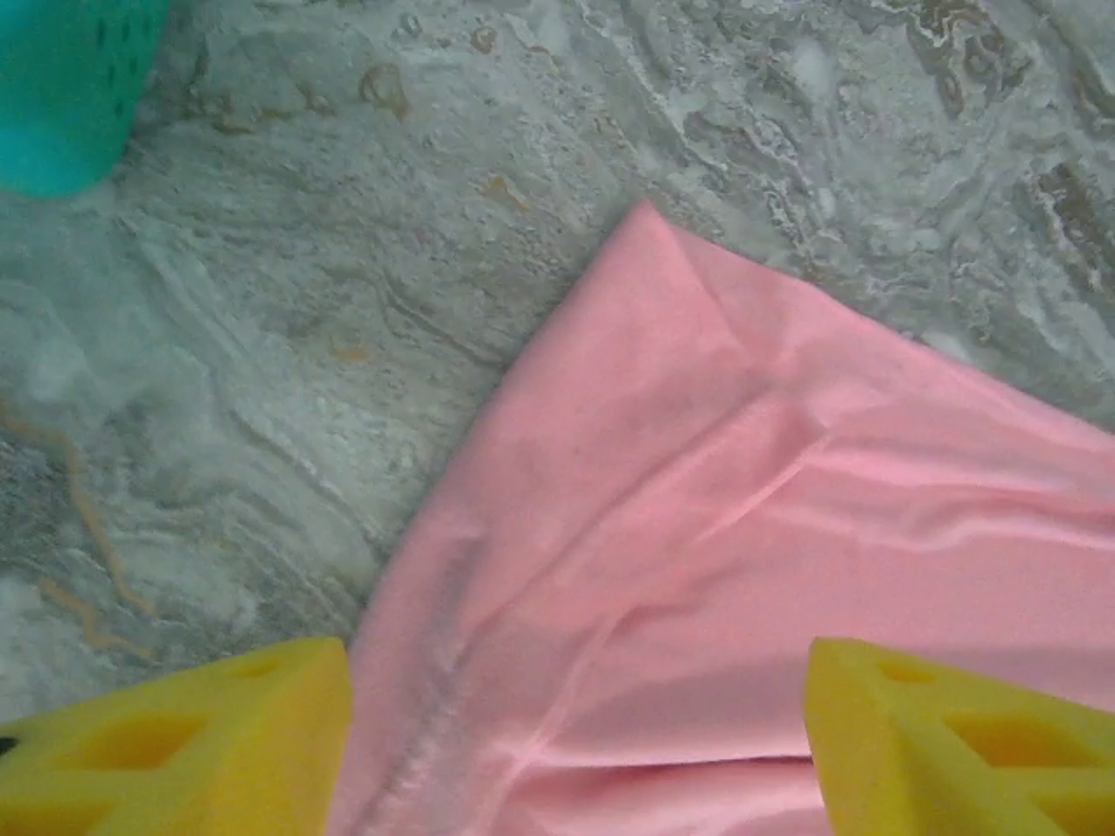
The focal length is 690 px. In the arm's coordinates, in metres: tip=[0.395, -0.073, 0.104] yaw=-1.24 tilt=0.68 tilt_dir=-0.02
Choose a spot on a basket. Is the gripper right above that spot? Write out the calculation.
Basket: pixel (75, 56)
Going straight down, the gripper lands at: (484, 615)
Offset right in the picture ≈ -0.088 m
Offset up in the picture ≈ 0.108 m
Picture right, in the arm's axes = (cos(yaw), sin(yaw)) = (cos(-1.24), sin(-1.24)) = (0.325, -0.946)
Picture up, in the arm's axes = (-sin(yaw), cos(yaw)) = (0.946, 0.325)
Move = offset right · picture right + offset up · picture up = -0.088 · (0.325, -0.946) + 0.108 · (0.946, 0.325) = (0.074, 0.118) m
Goal = tip + move = (0.395, -0.073) + (0.074, 0.118) = (0.469, 0.045) m
Length of the move = √(0.074² + 0.118²) = 0.139 m
Lined up (within 0.02 m)? 0.139 ≥ 0.02, so no
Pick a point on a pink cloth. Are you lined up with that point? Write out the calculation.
Pink cloth: pixel (718, 471)
Going straight down, the gripper lands at: (484, 615)
Offset right in the picture ≈ 0.066 m
Offset up in the picture ≈ 0.039 m
Picture right, in the arm's axes = (cos(yaw), sin(yaw)) = (cos(-1.24), sin(-1.24)) = (0.325, -0.946)
Picture up, in the arm's axes = (-sin(yaw), cos(yaw)) = (0.946, 0.325)
Move = offset right · picture right + offset up · picture up = 0.066 · (0.325, -0.946) + 0.039 · (0.946, 0.325) = (0.058, -0.050) m
Goal = tip + move = (0.395, -0.073) + (0.058, -0.050) = (0.453, -0.123) m
Length of the move = √(0.058² + (-0.050)²) = 0.077 m
Lined up (within 0.02 m)? 0.077 ≥ 0.02, so no
